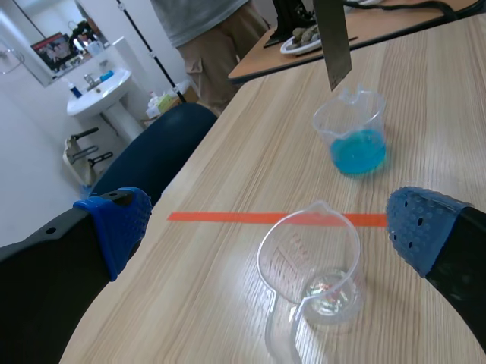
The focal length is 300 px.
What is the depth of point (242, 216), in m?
0.468
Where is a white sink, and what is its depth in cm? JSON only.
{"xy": [99, 91], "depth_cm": 234.2}
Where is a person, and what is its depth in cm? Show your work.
Pixel: (205, 30)
Endpoints: (182, 58), (259, 18)
Span in pixels = √((259 − 182)² + (58 − 18)²) = 87 px
Real span ≈ 37.7 cm
Distance = focal length × real span / span in pixels = 300 × 37.7 / 87 = 130.0 cm
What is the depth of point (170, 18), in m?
1.173
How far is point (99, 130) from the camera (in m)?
2.479
